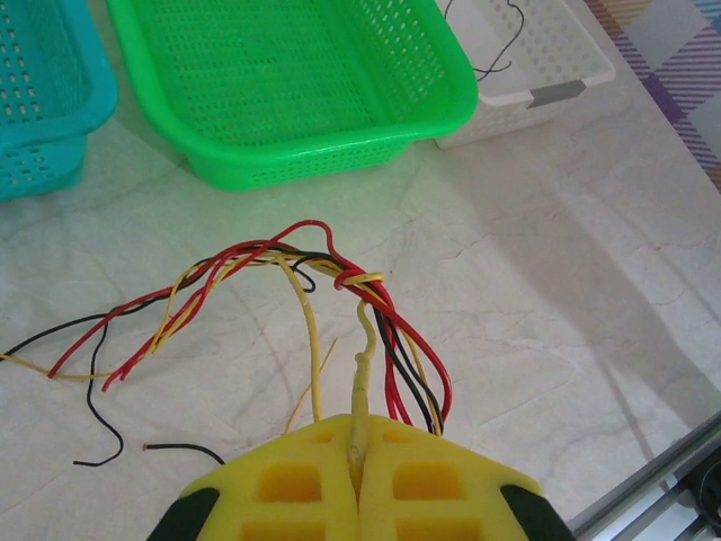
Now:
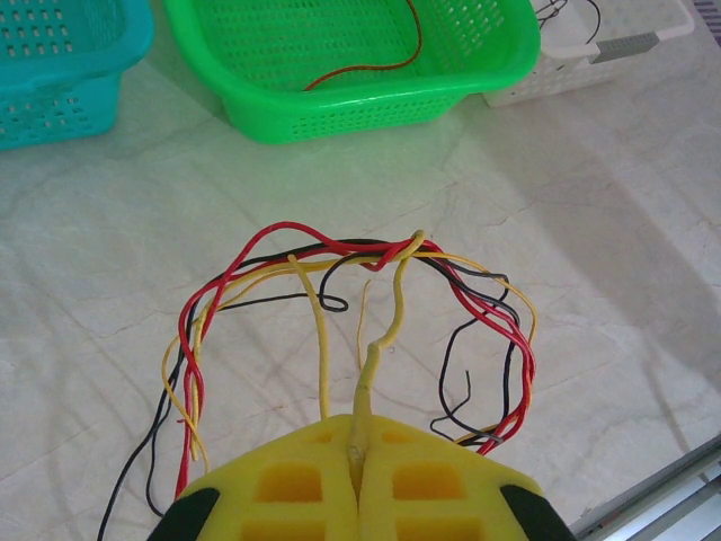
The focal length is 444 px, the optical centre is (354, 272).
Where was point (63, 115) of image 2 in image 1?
[30, 173]
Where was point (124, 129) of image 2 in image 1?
[90, 182]
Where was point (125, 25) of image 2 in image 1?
[90, 91]
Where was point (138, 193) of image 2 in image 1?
[104, 243]
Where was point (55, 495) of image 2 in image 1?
out of view
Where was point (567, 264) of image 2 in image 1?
[520, 291]
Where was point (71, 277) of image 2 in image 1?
[37, 328]
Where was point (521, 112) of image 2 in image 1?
[469, 152]
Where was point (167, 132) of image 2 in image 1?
[133, 184]
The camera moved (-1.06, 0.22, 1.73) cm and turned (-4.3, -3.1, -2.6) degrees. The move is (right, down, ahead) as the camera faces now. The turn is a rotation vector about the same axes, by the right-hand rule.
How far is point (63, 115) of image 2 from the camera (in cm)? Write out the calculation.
Same point in image 1: (30, 173)
Lens distortion: small
Corrected for the turn = (30, 173) rotated by (4.3, 3.1, 2.6) degrees = (65, 128)
Parallax in y = 128 - 115 = 13 px
Pixels from centre = 128 - 272 = -144 px
Depth = (focal length · move down - pixels from centre · move ahead) / parallax = (444 · 0.22 - (-144) · 1.73) / 13 = (97.68 - (-249.12)) / 13 = 346.8 / 13 = 26.7 cm
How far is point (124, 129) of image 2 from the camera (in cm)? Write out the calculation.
Same point in image 1: (90, 182)
Lens distortion: small
Corrected for the turn = (90, 182) rotated by (4.3, 3.1, 2.6) degrees = (122, 139)
Parallax in y = 139 - 129 = 10 px
Pixels from centre = 139 - 272 = -133 px
Depth = (focal length · move down - pixels from centre · move ahead) / parallax = (444 · 0.22 - (-133) · 1.73) / 10 = (97.68 - (-230.09)) / 10 = 327.77 / 10 = 32.8 cm
